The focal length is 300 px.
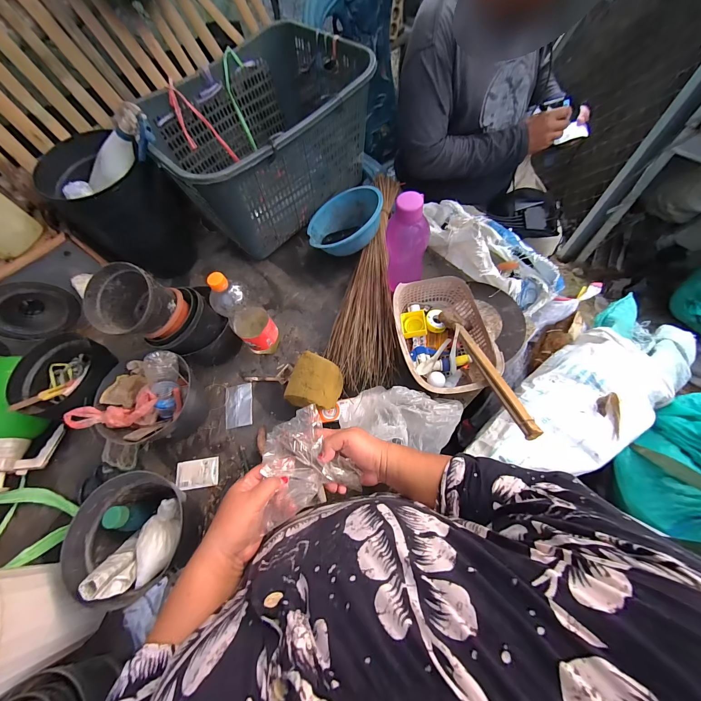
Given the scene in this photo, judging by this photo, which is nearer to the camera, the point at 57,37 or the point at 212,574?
the point at 212,574

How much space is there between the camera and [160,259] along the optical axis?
2.723ft

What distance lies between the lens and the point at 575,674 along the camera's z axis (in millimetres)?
136

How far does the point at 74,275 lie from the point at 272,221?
50.8 centimetres

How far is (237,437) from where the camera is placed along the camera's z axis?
0.683 meters

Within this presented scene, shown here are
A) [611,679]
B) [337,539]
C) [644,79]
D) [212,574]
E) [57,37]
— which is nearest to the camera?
[611,679]

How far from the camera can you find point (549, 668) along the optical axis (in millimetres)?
142

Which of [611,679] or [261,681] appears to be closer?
[611,679]

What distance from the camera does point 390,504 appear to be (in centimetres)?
29.8

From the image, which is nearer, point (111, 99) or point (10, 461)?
point (10, 461)

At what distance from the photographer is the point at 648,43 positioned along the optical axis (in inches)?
39.47

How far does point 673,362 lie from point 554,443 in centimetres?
36.5

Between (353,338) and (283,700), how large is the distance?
1.820 ft

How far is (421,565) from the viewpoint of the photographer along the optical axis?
216mm

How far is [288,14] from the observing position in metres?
1.024

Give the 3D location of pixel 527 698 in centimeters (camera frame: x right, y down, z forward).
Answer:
(8.1, 15.8, 13.7)

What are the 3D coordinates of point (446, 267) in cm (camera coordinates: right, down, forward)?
(25.8, -22.5, 81.0)

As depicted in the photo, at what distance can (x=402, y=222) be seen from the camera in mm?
593

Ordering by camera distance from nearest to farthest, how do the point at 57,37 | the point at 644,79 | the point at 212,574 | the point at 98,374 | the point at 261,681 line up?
1. the point at 261,681
2. the point at 212,574
3. the point at 98,374
4. the point at 57,37
5. the point at 644,79

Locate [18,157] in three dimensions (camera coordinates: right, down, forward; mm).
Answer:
(-757, -441, 687)

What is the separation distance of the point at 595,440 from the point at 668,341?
35.0 cm

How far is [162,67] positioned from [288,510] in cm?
111.1

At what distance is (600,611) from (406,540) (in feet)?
0.407
